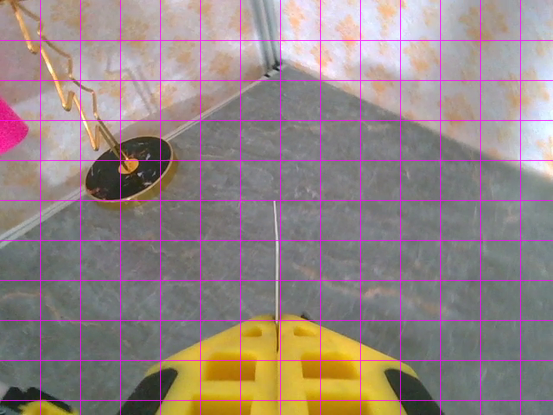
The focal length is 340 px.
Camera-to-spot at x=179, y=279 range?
43.7cm
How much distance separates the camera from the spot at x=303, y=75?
69.0cm
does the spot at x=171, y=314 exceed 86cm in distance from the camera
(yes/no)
no
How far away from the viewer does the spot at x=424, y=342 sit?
34.3cm
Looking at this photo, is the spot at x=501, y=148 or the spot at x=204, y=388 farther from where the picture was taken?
the spot at x=501, y=148
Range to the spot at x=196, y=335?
38.7cm
